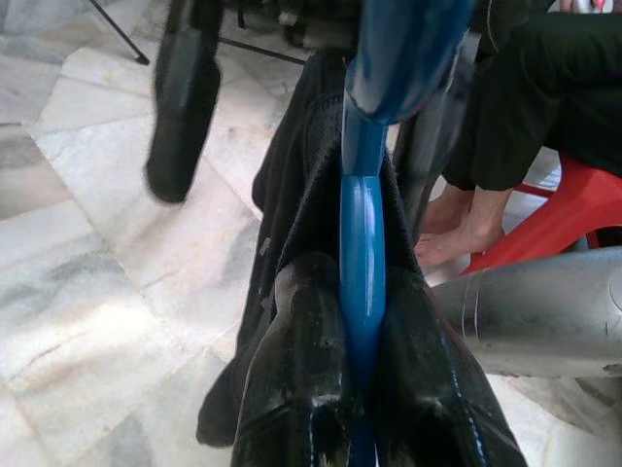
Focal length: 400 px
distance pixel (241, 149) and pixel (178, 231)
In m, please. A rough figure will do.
That's roughly 0.31 metres.
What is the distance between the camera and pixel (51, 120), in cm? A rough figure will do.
Approximately 105 centimetres.
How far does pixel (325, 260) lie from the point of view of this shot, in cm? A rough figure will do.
9 centimetres or so.
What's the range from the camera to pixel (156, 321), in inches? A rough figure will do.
33 inches from the camera.
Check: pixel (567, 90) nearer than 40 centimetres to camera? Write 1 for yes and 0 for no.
0
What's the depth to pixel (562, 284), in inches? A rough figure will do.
Close to 11 inches.
